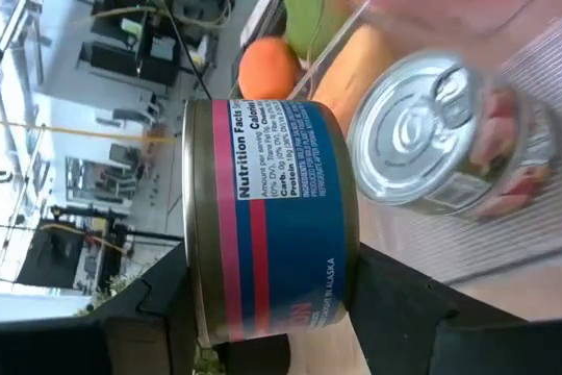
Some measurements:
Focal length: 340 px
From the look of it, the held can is 8.0cm from the camera.
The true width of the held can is 4.3cm.
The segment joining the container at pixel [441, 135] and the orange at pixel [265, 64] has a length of 22.2cm.
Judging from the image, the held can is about 6.6cm long.
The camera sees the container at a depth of 16.9cm.
